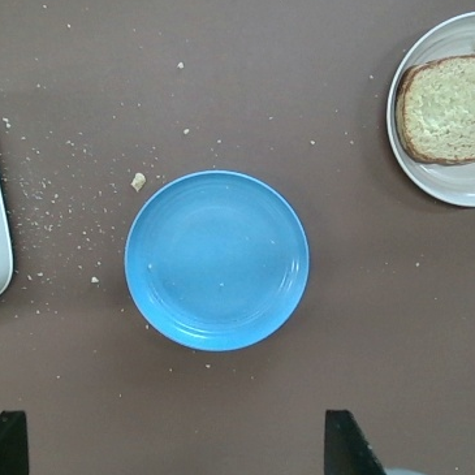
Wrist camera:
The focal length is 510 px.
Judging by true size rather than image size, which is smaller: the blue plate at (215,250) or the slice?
the slice
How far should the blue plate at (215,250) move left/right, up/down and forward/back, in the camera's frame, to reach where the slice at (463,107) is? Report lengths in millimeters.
256 millimetres to the right / 149 millimetres up / 42 millimetres back
